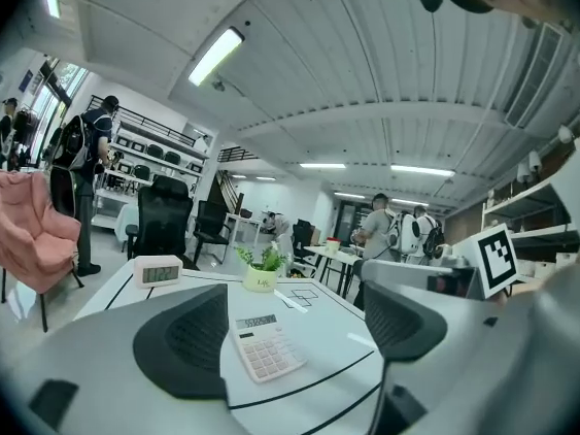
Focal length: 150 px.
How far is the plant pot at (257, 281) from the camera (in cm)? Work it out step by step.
Physical span ≈ 10.9 cm
Opposite edges: (244, 277), (275, 284)
Span in pixels = √((275 - 244)² + (284 - 277)²) = 32 px
Distance from the camera = focal length × physical span / span in pixels = 150 × 10.9 / 32 = 51.1 cm
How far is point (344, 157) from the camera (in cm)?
375.7
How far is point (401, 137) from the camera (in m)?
2.379
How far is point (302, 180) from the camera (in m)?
4.798
